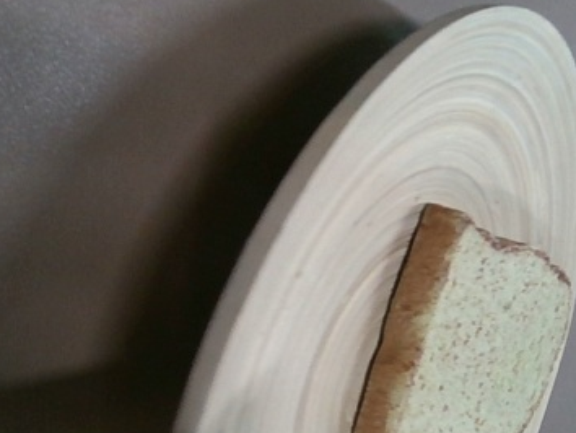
If I'm looking through this camera, how far away is the plate at (462, 111)? [centimeters]
=> 22.8
If I'm looking through this camera, how far away is the spot at (217, 230)? [centimeters]
=> 19.2
If I'm looking through this camera, how far away is the spot at (363, 104)? [centimeters]
=> 15.9
If I'm looking through this camera, how far away is the bread at (471, 354)? [centimeters]
=> 27.7
If I'm looking through this camera, how far away is the spot at (404, 160)? [centimeters]
=> 21.4
If I'm looking through this camera, how far away is the spot at (296, 186)? [centimeters]
=> 14.7
Check whether the distance from the camera to the spot at (181, 212) exceeds 30 centimetres.
=> no
